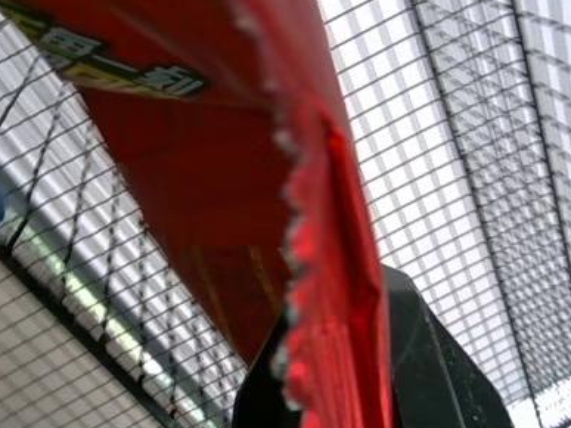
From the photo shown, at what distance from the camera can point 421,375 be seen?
68mm

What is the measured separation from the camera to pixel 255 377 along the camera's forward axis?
0.074 meters

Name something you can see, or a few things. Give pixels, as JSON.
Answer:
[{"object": "rack", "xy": [475, 112]}]

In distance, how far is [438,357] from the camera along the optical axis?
0.230ft

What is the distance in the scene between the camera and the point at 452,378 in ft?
0.222

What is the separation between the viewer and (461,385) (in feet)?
0.221
